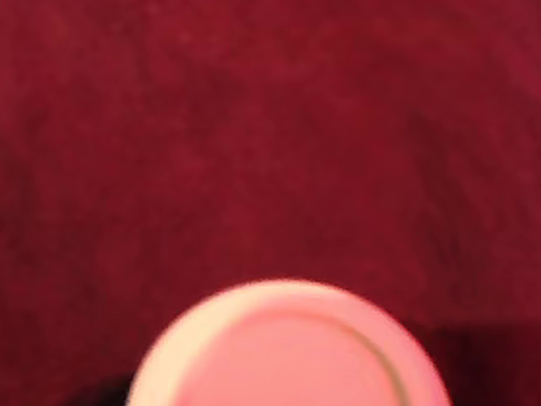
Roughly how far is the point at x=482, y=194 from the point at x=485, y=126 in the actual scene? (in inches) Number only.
0.6

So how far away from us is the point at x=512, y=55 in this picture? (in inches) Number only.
7.4

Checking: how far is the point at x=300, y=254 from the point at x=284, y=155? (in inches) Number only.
0.8

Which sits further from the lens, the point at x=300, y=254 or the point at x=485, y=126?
point at x=485, y=126

